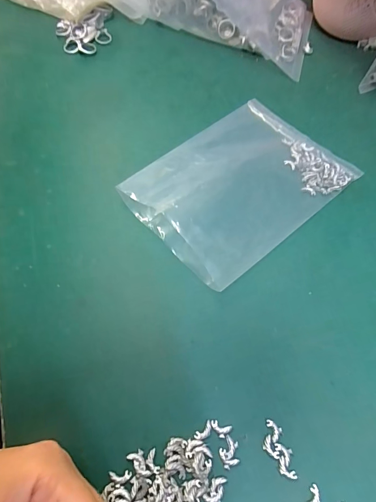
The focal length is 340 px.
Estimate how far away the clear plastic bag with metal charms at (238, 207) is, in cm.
31.3
